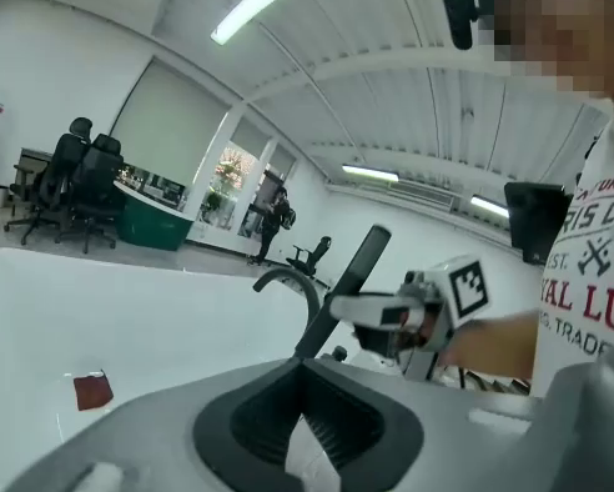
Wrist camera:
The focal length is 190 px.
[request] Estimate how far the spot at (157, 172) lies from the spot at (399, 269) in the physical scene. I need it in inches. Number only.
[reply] 189.4
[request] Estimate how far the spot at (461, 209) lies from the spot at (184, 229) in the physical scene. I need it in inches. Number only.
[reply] 197.7
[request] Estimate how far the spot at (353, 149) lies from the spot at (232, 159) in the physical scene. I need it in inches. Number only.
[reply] 87.2
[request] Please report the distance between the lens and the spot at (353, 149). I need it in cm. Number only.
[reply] 328.0
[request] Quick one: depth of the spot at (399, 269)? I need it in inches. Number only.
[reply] 148.1
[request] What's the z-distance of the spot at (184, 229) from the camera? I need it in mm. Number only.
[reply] 2391
